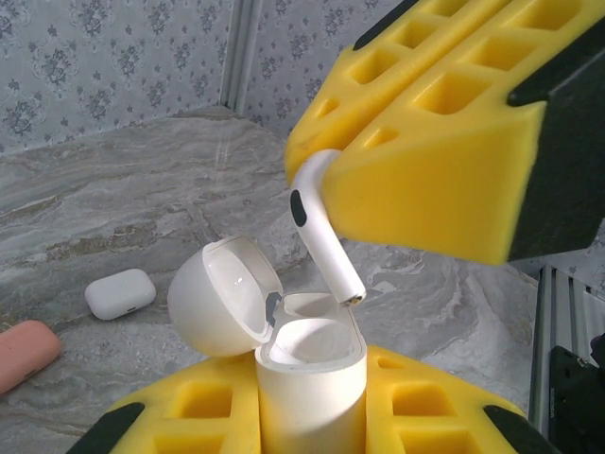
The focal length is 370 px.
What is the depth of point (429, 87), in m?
0.063
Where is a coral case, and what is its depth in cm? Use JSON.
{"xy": [23, 351], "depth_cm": 28.8}
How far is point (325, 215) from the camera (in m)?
0.070
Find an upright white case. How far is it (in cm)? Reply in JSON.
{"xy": [306, 378], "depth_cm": 6.3}
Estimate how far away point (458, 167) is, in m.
0.056
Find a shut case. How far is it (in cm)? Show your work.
Location: (121, 293)
Endpoints: (112, 274), (128, 313)
Size in pixels = sqrt((128 - 112)**2 + (313 - 274)**2) = 42 px
Actual size ~ 4.3 cm
Distance = focal length * actual size / size in pixels = 370 * 4.3 / 42 = 37.9 cm
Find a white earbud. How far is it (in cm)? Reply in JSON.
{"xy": [321, 236], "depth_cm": 6.9}
